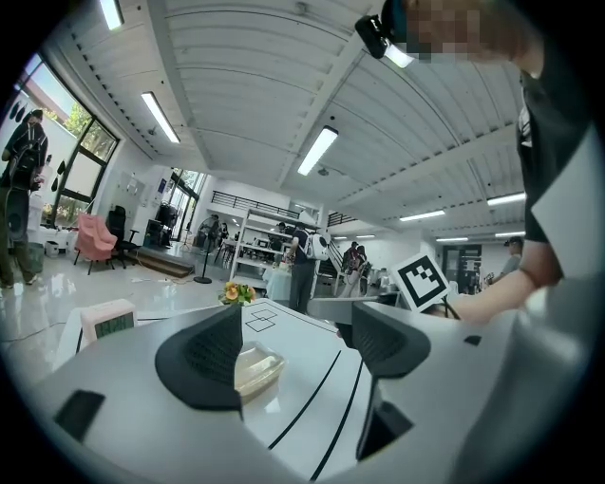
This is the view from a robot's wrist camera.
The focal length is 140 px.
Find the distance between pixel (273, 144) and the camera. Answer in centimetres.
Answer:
224.9 centimetres
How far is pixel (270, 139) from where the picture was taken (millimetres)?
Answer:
2105 millimetres
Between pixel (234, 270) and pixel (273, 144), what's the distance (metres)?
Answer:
2.556 metres
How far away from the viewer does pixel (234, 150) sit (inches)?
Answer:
98.5 inches
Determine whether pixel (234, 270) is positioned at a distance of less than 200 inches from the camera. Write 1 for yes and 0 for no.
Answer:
1
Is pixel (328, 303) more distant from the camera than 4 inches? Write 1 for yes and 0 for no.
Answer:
1
